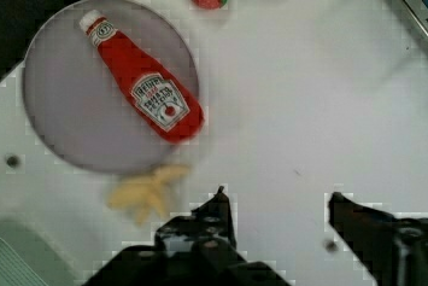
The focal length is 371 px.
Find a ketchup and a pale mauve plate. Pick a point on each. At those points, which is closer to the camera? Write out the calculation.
Ketchup: at (147, 90), depth ~ 46.0 cm
Pale mauve plate: at (75, 113), depth ~ 51.8 cm
Comparison: 46.0 < 51.8
Closer: ketchup
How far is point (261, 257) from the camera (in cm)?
52.2
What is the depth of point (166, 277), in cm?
10.3
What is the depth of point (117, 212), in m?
0.525
